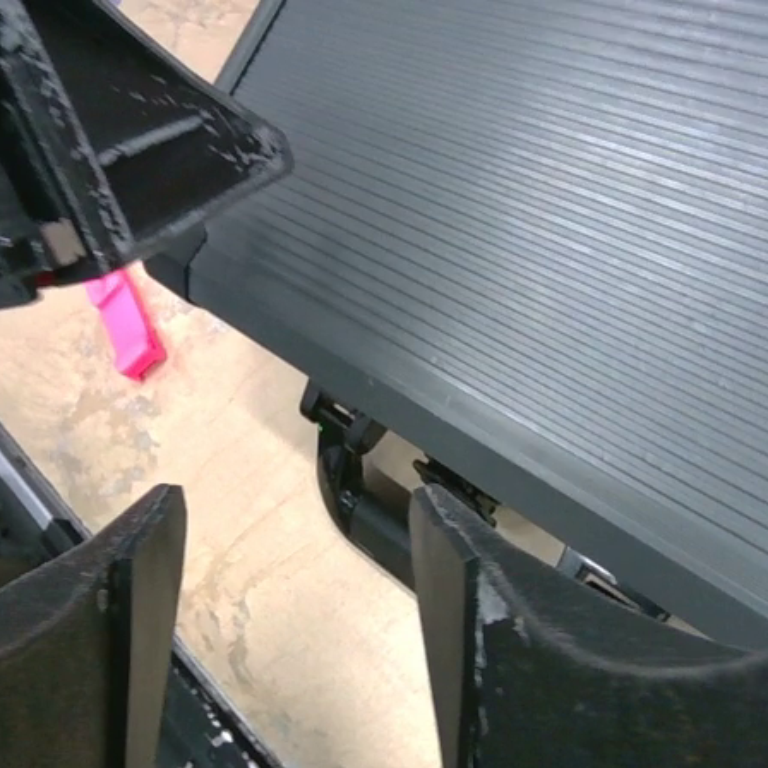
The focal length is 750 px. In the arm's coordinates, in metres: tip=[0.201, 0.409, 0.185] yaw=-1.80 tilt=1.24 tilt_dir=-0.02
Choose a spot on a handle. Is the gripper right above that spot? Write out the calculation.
Handle: pixel (362, 504)
Spot straight below the gripper: (442, 541)
Offset right in the picture ≈ -0.063 m
Offset up in the picture ≈ 0.027 m
Picture right, in the arm's axes = (cos(yaw), sin(yaw)) = (cos(-1.80), sin(-1.80)) = (-0.227, -0.974)
Picture up, in the arm's axes = (-sin(yaw), cos(yaw)) = (0.974, -0.227)
Move = offset right × picture right + offset up × picture up = -0.063 × (-0.227, -0.974) + 0.027 × (0.974, -0.227) = (0.041, 0.055) m
New position = tip + move = (0.201, 0.409) + (0.041, 0.055) = (0.242, 0.464) m
Distance to move = √(0.041² + 0.055²) = 0.069 m
Lined up (within 0.02 m)? 0.069 ≥ 0.02, so no
